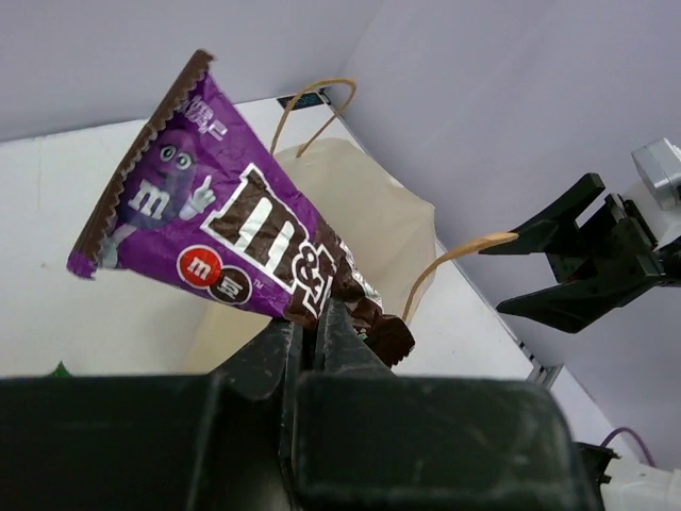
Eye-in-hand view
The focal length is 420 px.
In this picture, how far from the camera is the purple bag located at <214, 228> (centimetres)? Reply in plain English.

The purple bag located at <214, 228> appears at a camera distance of 10 centimeters.

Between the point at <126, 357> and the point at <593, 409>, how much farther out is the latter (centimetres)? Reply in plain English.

Taking the point at <126, 357> as the reference, the point at <593, 409> is farther away by 33 centimeters.

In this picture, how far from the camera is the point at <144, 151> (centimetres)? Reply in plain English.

Looking through the camera, the point at <144, 151> is about 10 centimeters away.

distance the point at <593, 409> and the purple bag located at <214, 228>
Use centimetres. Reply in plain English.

Taking depth into account, the point at <593, 409> and the purple bag located at <214, 228> are 92 centimeters apart.

